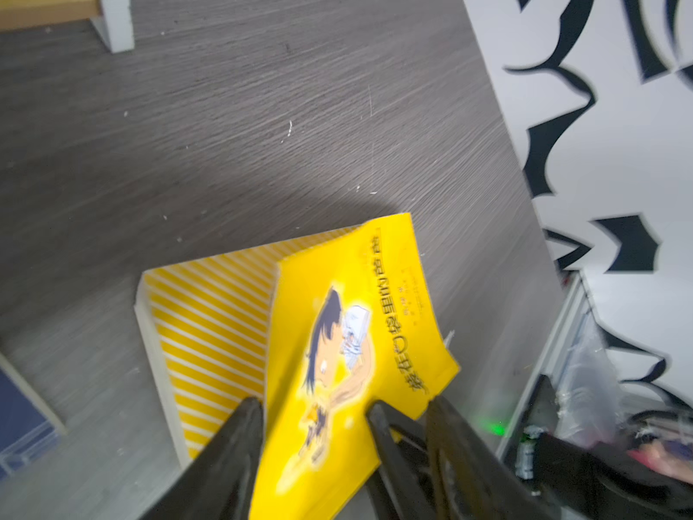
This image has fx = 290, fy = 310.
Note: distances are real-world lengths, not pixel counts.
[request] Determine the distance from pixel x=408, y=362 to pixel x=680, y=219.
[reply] ~45.1 centimeters
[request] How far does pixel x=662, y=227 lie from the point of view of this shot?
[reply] ~41.3 centimeters
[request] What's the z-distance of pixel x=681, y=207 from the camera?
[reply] ~38.8 centimeters
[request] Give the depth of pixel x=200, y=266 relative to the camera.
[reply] ~16.9 centimeters
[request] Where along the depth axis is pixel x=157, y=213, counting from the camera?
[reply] ~16.8 centimeters
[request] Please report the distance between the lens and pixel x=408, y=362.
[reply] ~23.5 centimeters
